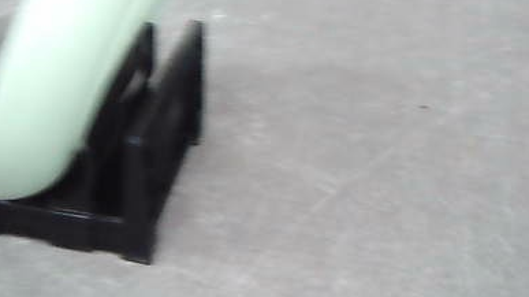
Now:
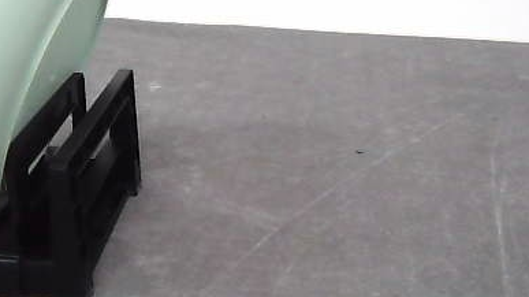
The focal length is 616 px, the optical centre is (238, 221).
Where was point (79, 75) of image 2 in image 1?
[150, 25]
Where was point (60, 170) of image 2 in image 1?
[135, 143]
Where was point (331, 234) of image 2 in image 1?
[389, 201]
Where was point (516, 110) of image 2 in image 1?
out of view
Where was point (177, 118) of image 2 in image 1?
[239, 56]
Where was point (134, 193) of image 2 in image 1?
[196, 143]
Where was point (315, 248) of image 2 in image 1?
[372, 215]
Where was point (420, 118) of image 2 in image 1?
[491, 69]
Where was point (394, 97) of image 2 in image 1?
[466, 42]
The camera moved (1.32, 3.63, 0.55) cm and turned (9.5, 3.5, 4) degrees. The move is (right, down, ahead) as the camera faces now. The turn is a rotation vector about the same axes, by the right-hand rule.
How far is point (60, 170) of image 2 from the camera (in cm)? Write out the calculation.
Same point in image 1: (135, 143)
Lens distortion: small
With the camera's turn undone = (135, 143) rotated by (-9.5, -3.5, -4) degrees = (95, 254)
Shift in y = 254 - 170 = 84 px
Pixels from centre = 254 - 221 = 33 px
Depth = (focal length * move down - pixels from centre * move ahead) / shift = (616 * 3.63 - 33 * 0.55) / 84 = (2236.08 - 18.15) / 84 = 2217.93 / 84 = 26.4 cm
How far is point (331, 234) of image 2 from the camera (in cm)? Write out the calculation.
Same point in image 1: (389, 201)
Lens distortion: small
With the camera's turn undone = (389, 201) rotated by (-9.5, -3.5, -4) degrees = (352, 294)
Shift in y = 294 - 234 = 60 px
Pixels from centre = 294 - 221 = 73 px
Depth = (focal length * move down - pixels from centre * move ahead) / shift = (616 * 3.63 - 73 * 0.55) / 60 = (2236.08 - 40.15) / 60 = 2195.93 / 60 = 36.6 cm
